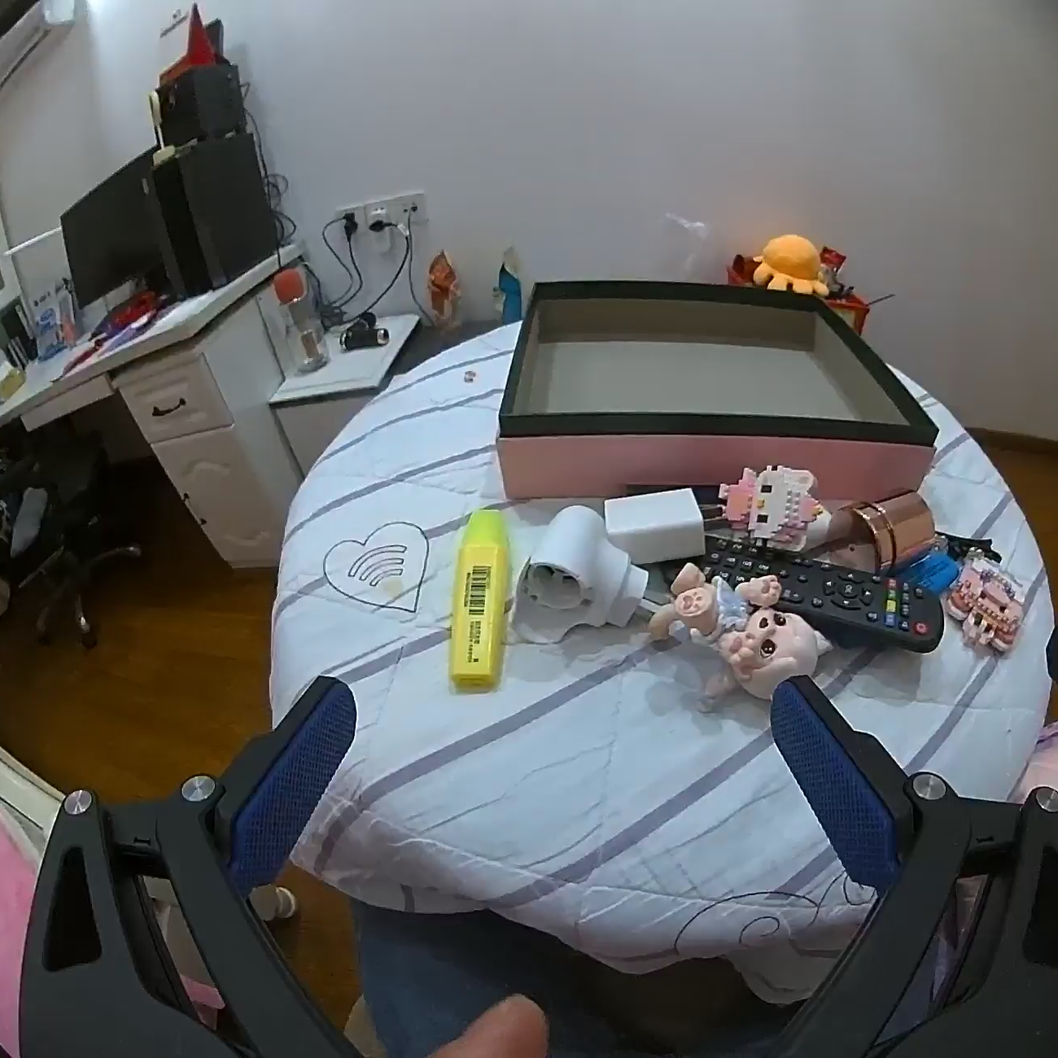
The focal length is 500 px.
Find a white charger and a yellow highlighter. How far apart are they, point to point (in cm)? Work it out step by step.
White charger: at (656, 525), depth ≈ 24.5 cm
Yellow highlighter: at (480, 598), depth ≈ 23.9 cm
Difference in the image plane ≈ 9.3 cm
Depth difference = 24.5 − 23.9 = 0.6 cm
Straight-line distance = √(difference in the image plane² + depth difference²) = √(9.3² + 0.6²) = 9.3 cm
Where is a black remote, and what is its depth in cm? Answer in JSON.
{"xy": [830, 593], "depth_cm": 21.4}
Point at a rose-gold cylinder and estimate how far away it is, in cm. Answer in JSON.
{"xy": [892, 530], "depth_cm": 21.9}
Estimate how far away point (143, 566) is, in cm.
126.0
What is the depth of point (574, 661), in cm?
22.6
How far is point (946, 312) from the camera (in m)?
1.113
